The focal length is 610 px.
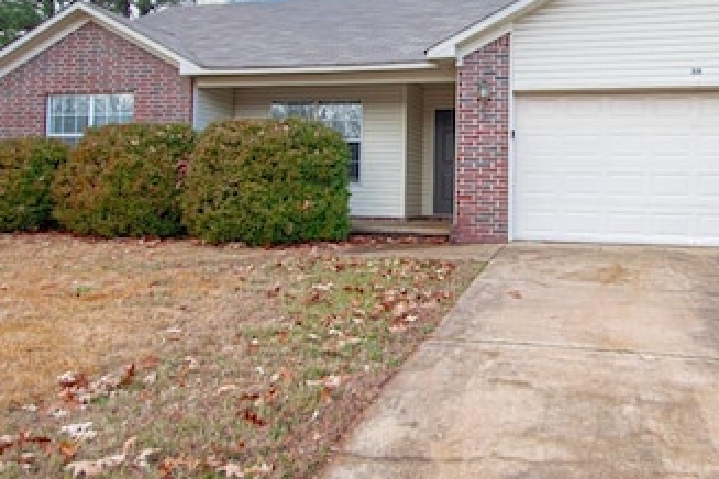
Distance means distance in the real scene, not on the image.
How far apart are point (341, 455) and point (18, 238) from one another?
361 inches

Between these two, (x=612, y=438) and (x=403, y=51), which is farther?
(x=403, y=51)

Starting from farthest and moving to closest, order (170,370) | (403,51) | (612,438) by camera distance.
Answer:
(403,51)
(170,370)
(612,438)

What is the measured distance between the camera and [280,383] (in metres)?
3.70

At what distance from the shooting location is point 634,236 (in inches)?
325

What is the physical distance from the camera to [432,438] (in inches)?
120

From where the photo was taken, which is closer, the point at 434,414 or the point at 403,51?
the point at 434,414

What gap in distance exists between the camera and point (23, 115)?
12675 mm

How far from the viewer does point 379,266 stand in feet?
23.6

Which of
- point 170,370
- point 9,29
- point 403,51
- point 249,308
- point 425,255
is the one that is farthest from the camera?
point 9,29

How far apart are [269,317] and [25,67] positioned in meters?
10.4

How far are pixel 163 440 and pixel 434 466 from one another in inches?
49.2

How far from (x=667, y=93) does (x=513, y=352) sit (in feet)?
18.9

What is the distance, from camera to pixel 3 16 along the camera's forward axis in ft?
72.2

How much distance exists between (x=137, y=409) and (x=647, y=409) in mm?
2681

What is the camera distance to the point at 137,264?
780cm

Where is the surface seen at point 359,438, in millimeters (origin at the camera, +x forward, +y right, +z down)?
(3073, 23, 943)

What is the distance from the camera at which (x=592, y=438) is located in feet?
9.58

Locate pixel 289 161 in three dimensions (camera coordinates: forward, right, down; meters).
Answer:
(8.88, -0.97, -1.17)

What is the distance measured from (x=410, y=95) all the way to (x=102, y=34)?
610 cm

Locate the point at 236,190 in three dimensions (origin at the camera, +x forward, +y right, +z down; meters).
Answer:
(9.09, -1.74, -0.77)

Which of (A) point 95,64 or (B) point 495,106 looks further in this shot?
(A) point 95,64

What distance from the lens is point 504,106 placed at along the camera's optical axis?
28.1 ft
